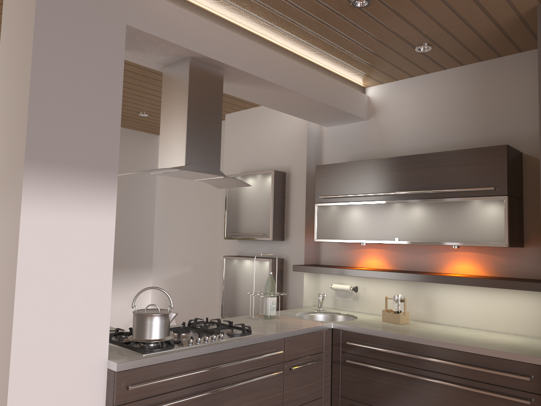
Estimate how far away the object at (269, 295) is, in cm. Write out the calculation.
Endpoints: (270, 272), (269, 318)
True span ≈ 32.7 cm
Apparent span = √((270 − 269)² + (318 − 272)²) = 46 px
Focal length ≈ 470 px
Depth = focal length × true span / apparent span = 470 × 32.7 / 46 = 334.1 cm
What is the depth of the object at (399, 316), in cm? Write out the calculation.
Endpoints: (403, 298), (403, 324)
True span ≈ 18.3 cm
Apparent span = 324 − 298 = 26 px
Depth = focal length × true span / apparent span = 470 × 18.3 / 26 = 330.8 cm
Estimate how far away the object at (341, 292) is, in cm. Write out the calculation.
Endpoints: (331, 288), (352, 291)
True span ≈ 16.7 cm
Apparent span = √((352 − 331)² + (291 − 288)²) = 21 px
Depth = focal length × true span / apparent span = 470 × 16.7 / 21 = 373.8 cm
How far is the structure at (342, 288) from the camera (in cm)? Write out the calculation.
Endpoints: (330, 286), (358, 289)
True span ≈ 22.0 cm
Apparent span = √((358 − 330)² + (289 − 286)²) = 28 px
Depth = focal length × true span / apparent span = 470 × 22.0 / 28 = 369.3 cm
